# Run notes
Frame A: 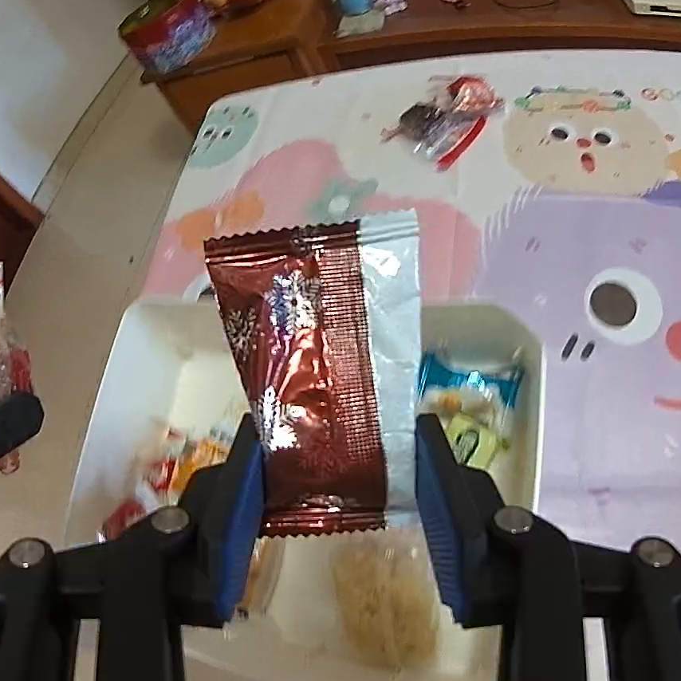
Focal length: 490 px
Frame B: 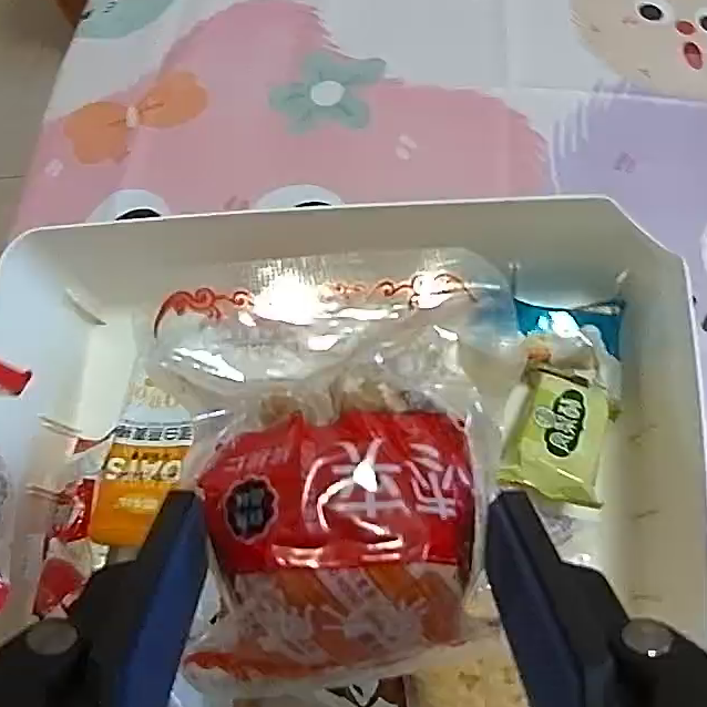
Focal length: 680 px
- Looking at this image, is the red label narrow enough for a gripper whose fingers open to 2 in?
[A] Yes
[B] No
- A
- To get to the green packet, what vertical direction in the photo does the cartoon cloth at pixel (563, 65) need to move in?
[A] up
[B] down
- B
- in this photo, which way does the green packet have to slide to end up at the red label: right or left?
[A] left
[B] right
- A
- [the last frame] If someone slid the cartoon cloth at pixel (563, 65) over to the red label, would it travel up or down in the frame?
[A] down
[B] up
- A
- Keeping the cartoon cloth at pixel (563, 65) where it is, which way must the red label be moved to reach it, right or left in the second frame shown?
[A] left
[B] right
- B
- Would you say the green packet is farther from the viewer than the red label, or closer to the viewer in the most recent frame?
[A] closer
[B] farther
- B
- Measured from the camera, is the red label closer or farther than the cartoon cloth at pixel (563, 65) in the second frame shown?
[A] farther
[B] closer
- B
